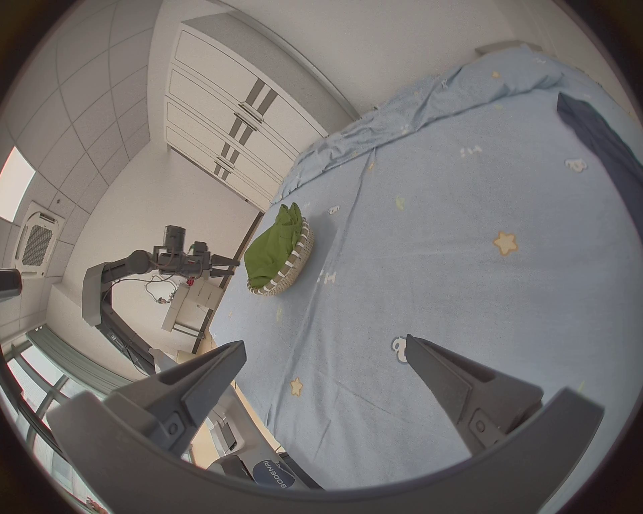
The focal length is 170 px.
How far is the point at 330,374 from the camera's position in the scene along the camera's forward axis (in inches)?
10.42

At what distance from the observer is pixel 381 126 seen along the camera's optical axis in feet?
1.71

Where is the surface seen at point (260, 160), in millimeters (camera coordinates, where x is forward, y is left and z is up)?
(1538, 599, 966)

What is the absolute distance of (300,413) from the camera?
254mm

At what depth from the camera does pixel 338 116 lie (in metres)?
1.19

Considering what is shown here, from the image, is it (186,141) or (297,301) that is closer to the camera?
(297,301)

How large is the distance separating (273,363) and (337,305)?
22.3cm

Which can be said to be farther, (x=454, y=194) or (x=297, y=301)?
(x=297, y=301)

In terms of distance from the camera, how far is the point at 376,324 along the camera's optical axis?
26.0 centimetres

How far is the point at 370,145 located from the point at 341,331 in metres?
0.63

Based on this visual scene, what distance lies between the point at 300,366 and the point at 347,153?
767 mm

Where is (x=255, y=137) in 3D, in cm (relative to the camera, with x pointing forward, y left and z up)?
(129.0, 57.6, 105.8)

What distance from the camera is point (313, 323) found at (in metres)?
0.35

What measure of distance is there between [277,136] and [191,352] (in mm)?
3744

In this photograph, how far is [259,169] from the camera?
5.476 feet

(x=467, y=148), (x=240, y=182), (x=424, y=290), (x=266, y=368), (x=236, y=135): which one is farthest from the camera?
(x=240, y=182)

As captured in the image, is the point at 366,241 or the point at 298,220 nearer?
the point at 366,241

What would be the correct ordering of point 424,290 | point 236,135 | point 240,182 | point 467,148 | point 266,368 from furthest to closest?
point 240,182 → point 236,135 → point 266,368 → point 467,148 → point 424,290

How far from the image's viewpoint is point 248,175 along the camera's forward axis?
1799mm

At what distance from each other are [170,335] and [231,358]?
3743 mm

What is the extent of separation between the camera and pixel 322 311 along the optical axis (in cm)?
35.5

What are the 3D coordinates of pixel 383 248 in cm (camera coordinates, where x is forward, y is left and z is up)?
(32.6, -12.1, 1.7)

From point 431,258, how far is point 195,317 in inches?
142.71
